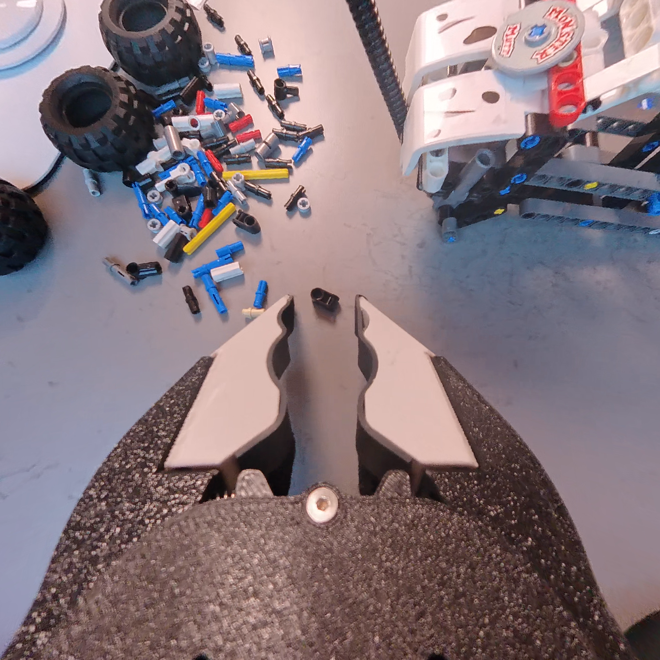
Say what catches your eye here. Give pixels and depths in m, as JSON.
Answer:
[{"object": "grey table", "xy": [500, 357], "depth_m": 0.149}, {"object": "half-built model truck", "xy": [518, 118], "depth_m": 0.087}, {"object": "small black connector", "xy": [324, 297], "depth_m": 0.153}]

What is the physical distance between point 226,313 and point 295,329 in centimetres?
4.1

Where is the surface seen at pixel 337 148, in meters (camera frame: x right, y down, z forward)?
(0.004, -0.112, 0.172)

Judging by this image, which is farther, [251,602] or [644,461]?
[644,461]

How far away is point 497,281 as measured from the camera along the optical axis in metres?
0.156

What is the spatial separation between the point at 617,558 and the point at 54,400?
295 millimetres

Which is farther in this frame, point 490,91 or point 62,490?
point 62,490

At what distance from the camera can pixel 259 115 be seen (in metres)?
0.177

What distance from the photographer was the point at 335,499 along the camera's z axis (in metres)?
0.054

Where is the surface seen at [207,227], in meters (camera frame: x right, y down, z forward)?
(-0.071, -0.059, 0.160)

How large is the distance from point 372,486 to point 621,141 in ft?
0.812

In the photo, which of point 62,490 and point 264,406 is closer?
point 264,406

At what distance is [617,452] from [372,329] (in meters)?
0.145

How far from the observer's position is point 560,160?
0.114m

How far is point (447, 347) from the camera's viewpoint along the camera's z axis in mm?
150

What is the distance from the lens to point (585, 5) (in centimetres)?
8.7

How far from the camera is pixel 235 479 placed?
0.209 feet

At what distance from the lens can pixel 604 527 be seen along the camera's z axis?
0.438ft
